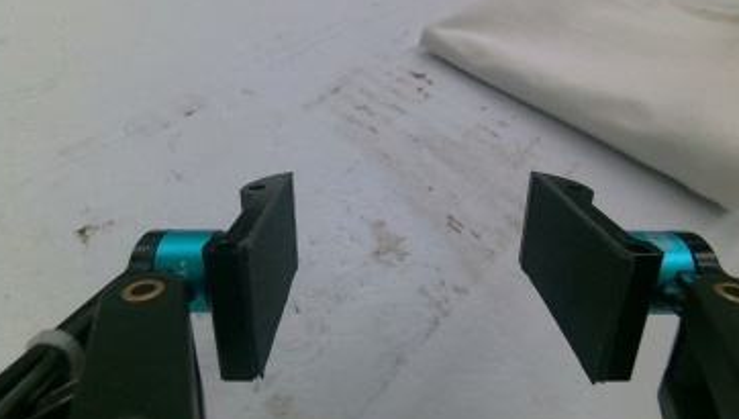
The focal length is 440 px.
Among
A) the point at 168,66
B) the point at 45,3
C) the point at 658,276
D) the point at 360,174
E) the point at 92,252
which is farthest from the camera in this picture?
the point at 45,3

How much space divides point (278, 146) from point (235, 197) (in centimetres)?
3.5

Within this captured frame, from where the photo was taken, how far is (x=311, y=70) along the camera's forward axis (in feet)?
0.815

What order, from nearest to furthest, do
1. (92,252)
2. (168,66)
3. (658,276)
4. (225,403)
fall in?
1. (658,276)
2. (225,403)
3. (92,252)
4. (168,66)

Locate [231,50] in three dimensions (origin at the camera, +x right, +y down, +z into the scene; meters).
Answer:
(-0.080, -0.092, 0.255)

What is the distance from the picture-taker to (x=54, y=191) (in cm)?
18.1

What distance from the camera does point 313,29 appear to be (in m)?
0.276

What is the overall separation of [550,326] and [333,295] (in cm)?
8.0

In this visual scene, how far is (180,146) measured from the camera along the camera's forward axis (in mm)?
203

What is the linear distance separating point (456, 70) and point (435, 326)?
163 millimetres

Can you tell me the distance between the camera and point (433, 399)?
14.2cm

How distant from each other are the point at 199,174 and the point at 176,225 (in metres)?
0.028

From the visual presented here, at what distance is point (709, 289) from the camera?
6.8 centimetres

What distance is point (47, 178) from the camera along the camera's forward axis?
0.185m

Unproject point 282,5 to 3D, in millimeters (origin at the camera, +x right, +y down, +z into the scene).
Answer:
(-58, -136, 293)

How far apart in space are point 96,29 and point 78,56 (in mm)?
28

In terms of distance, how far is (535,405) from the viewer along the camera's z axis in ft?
0.471

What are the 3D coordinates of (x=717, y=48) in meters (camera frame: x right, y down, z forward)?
(0.202, -0.094, 0.252)

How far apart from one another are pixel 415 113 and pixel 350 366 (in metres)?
0.136

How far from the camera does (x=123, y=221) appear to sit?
0.174m

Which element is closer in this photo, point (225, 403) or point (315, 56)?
point (225, 403)

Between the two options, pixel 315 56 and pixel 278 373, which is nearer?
pixel 278 373

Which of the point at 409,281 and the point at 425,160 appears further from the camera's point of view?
the point at 425,160
